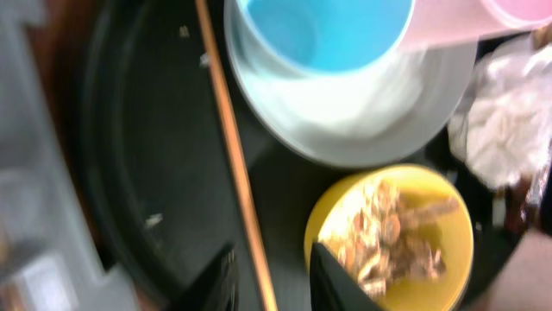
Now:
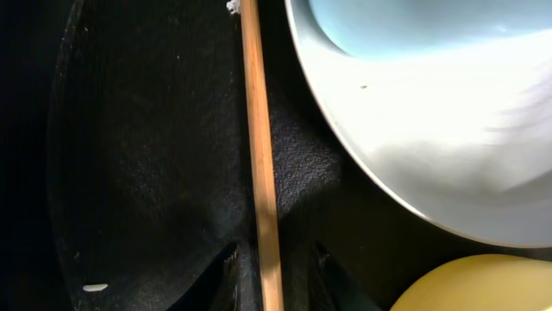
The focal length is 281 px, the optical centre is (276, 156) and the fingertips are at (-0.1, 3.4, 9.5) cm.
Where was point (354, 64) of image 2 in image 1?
[268, 82]
